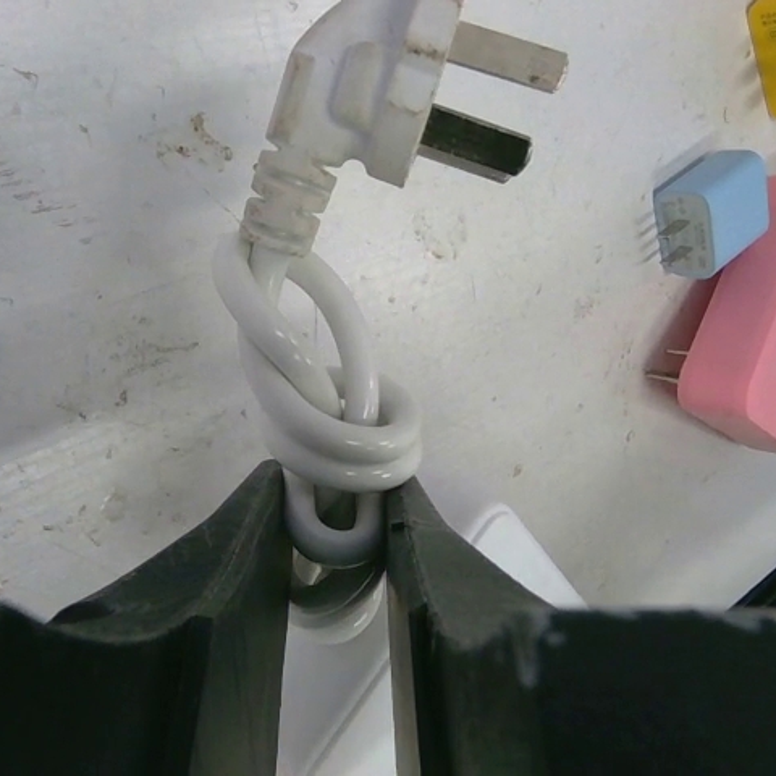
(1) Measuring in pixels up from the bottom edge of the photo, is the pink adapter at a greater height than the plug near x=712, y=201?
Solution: no
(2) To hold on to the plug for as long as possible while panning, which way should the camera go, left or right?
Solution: right
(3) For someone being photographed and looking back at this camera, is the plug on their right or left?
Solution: left
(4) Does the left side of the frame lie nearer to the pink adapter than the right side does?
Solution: no
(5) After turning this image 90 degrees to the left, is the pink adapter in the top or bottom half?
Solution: top
